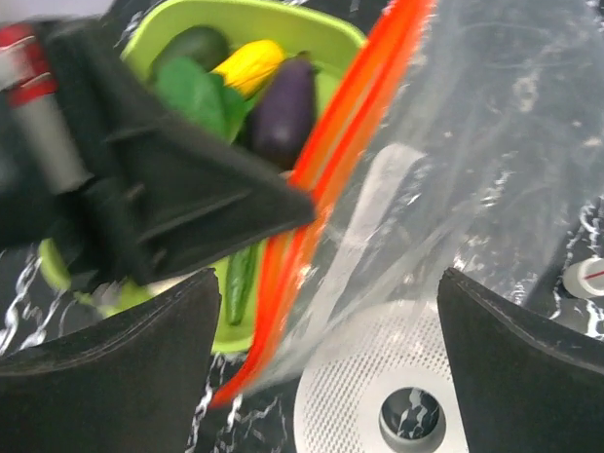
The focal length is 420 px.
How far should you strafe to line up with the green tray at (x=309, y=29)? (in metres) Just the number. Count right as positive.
-0.013
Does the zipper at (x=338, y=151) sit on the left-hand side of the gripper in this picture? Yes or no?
No
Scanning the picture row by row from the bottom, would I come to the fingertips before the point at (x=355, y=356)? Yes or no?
No
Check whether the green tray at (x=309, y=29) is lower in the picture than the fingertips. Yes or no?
No
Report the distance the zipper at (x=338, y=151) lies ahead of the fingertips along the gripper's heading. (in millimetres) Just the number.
68
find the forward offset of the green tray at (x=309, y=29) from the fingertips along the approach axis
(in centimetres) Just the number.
37.0
